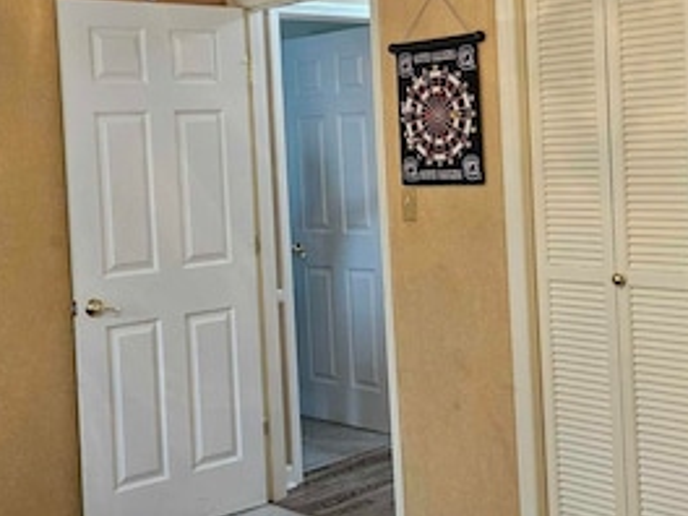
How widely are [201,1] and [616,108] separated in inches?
79.1

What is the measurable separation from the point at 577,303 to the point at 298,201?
9.43 feet

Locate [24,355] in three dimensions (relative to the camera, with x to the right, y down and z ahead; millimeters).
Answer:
(-1127, 341, 3998)

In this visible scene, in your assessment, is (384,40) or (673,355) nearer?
(673,355)

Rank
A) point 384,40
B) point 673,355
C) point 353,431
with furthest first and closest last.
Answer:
point 353,431 → point 384,40 → point 673,355

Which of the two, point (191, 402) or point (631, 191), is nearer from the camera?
point (631, 191)

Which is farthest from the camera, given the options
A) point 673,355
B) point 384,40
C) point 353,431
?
point 353,431

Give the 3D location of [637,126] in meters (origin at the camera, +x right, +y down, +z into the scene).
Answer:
(0.85, -0.38, 3.13)

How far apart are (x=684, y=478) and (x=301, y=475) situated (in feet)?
6.90

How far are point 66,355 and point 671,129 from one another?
2317 millimetres

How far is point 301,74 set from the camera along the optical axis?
19.4ft

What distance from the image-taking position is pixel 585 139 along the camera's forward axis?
10.8ft

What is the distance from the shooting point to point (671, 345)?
10.3ft

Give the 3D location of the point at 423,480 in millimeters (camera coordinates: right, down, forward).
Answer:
(288, 790, 3974)

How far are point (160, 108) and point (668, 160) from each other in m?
2.00

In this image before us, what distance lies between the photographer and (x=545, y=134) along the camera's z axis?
3399 millimetres

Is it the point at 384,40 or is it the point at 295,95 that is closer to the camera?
the point at 384,40

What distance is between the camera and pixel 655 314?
3.17 metres

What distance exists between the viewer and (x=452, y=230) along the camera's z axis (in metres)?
3.74

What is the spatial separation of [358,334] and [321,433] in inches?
21.3

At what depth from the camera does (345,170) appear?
18.8 ft

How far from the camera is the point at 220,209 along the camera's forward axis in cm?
439

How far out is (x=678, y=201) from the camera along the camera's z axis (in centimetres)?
307
